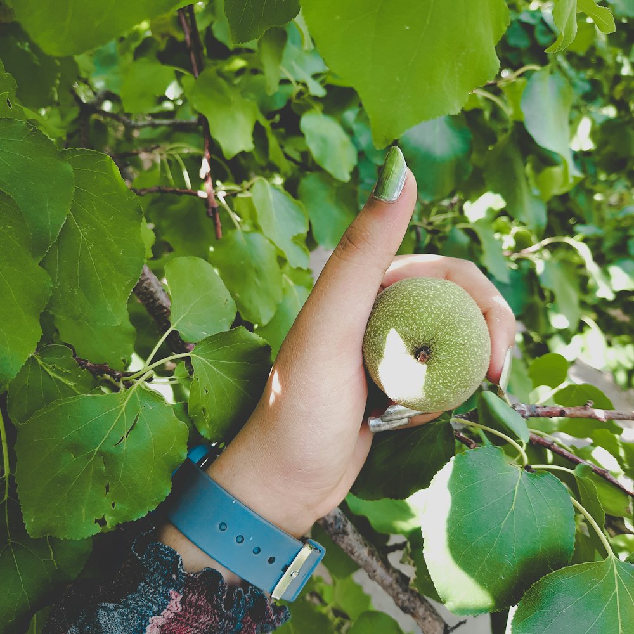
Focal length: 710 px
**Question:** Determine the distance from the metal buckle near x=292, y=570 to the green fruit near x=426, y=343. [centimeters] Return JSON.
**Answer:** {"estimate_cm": 9.2}

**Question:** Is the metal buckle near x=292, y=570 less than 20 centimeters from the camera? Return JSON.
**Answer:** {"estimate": false}

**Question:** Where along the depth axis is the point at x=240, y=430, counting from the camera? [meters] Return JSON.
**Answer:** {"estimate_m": 0.261}

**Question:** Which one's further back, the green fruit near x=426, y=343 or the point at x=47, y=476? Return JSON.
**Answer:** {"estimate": "green fruit near x=426, y=343"}

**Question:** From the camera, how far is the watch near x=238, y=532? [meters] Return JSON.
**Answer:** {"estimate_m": 0.241}

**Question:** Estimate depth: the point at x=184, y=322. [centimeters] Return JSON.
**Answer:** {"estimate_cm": 25.9}

